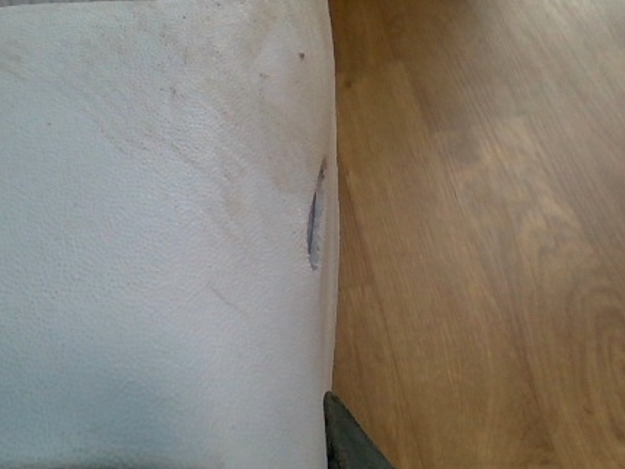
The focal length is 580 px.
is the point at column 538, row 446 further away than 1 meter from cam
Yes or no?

No

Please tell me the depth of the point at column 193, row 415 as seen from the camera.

6.3 centimeters

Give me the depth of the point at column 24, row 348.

6.4 centimeters

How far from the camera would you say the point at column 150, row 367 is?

6.4 centimeters

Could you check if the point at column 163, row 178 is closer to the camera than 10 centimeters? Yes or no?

Yes

